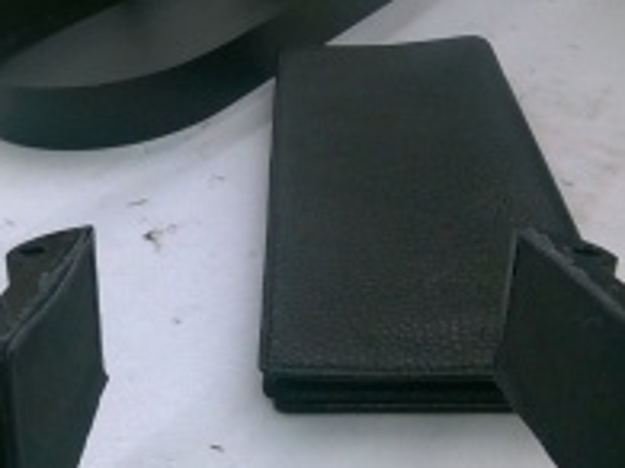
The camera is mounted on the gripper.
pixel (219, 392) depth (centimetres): 20
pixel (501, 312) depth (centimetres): 20
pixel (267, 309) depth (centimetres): 20
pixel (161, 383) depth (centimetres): 20
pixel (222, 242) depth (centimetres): 25
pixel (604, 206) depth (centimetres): 26
